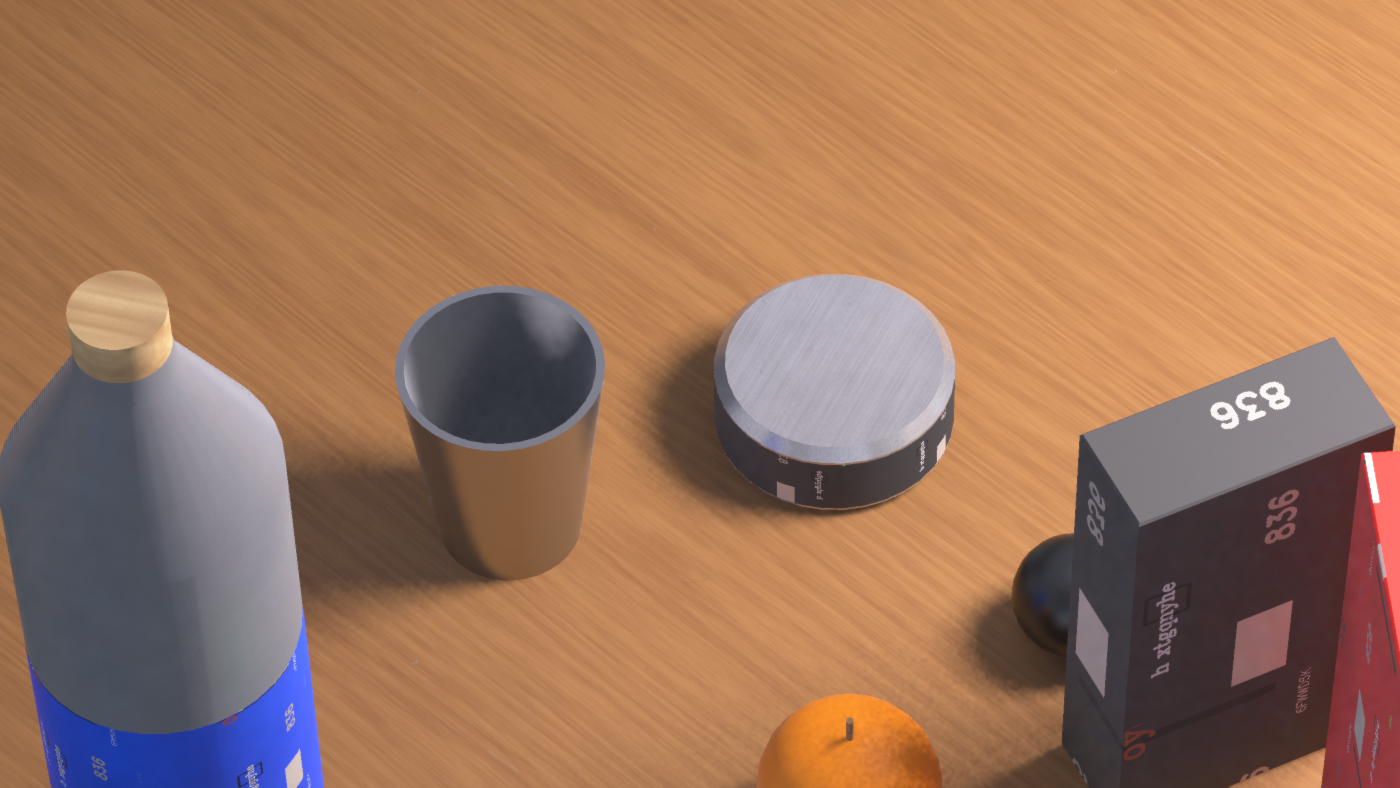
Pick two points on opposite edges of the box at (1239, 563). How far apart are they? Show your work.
Physical span ~ 9.0 cm
Edge pixels: (1073, 554), (1346, 570)
Span in the image = sqrt((1346 - 1073)**2 + (570 - 554)**2) = 273 px
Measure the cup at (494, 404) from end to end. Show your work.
Physical span ~ 10.4 cm
Edge pixels: (469, 570), (512, 286)
Span in the image = sqrt((512 - 469)**2 + (570 - 286)**2) = 287 px
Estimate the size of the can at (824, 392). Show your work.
Physical span ~ 8.4 cm
Edge pixels: (714, 392), (954, 392)
Span in the image = 954 - 714 = 240 px
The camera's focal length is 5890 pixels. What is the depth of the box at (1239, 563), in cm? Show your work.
Distance = focal length * physical span / span in the image = 5890 * 9.0 / 273 = 194.2 cm
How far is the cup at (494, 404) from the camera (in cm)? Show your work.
Distance = focal length * physical span / span in the image = 5890 * 10.4 / 287 = 213.4 cm
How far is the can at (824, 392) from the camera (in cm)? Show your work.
Distance = focal length * physical span / span in the image = 5890 * 8.4 / 240 = 206.2 cm
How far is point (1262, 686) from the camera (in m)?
1.956
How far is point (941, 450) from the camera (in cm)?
207.6
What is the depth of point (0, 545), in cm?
206.8
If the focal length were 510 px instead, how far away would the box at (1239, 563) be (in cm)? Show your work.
Distance = focal length * physical span / span in the image = 510 * 9.0 / 273 = 16.8 cm
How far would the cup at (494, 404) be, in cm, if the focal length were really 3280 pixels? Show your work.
Distance = focal length * physical span / span in the image = 3280 * 10.4 / 287 = 118.9 cm
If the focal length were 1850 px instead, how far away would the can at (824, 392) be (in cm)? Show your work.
Distance = focal length * physical span / span in the image = 1850 * 8.4 / 240 = 64.8 cm
